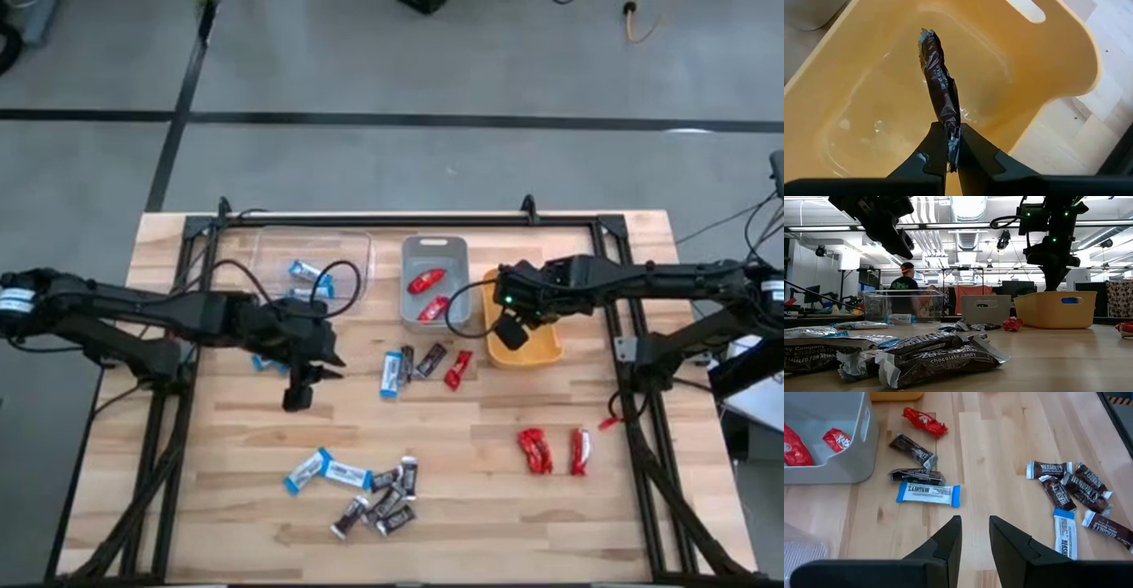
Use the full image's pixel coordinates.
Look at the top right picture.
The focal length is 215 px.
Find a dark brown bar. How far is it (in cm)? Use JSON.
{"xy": [941, 89], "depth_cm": 10.8}
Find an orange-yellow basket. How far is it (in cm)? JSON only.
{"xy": [1054, 53], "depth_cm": 15.0}
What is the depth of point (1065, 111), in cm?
21.9
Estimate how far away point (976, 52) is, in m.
0.195
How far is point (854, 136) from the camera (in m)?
0.185
